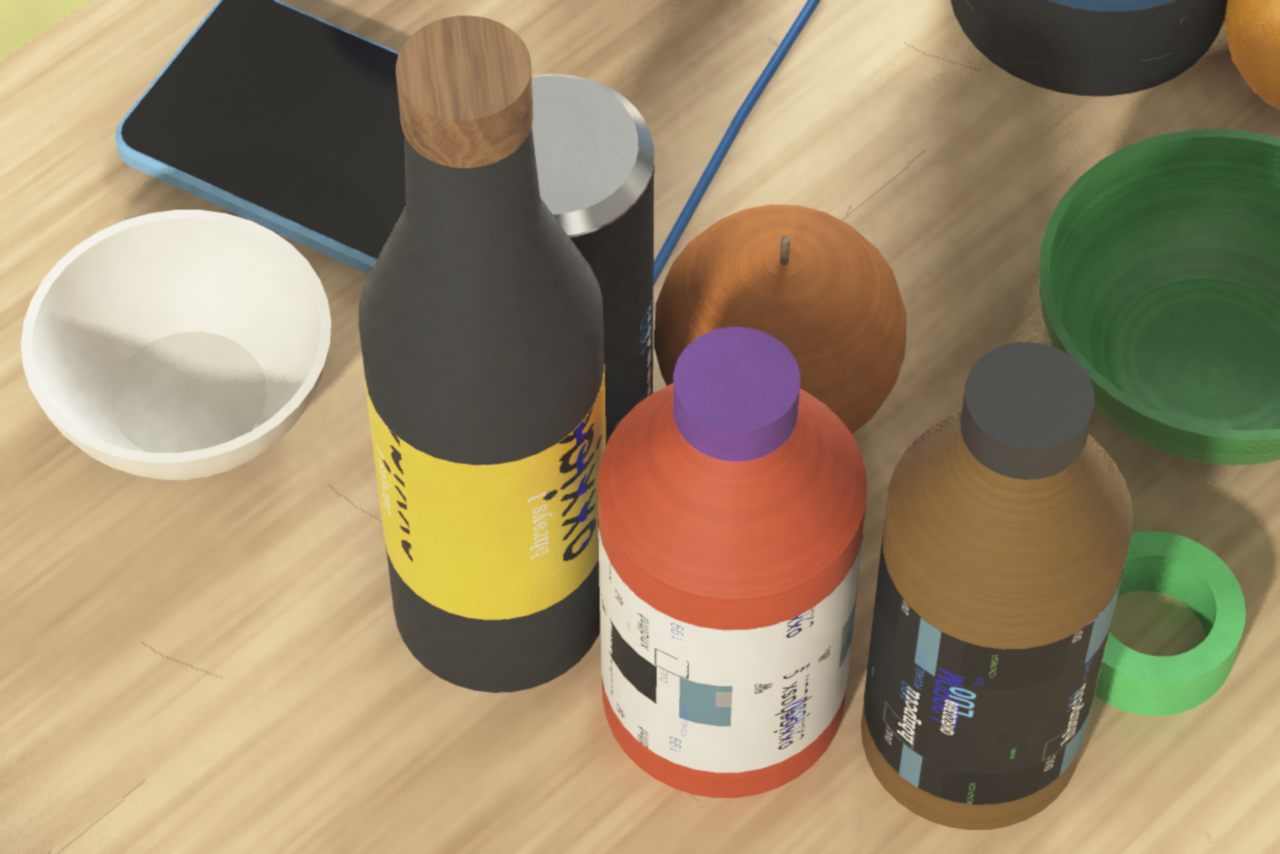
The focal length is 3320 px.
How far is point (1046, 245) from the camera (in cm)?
94.1
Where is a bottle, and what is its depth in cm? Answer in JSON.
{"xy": [484, 379], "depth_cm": 79.0}
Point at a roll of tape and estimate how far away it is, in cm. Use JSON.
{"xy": [1208, 601], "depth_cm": 91.2}
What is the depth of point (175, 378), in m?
0.964
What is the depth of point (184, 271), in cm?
96.9
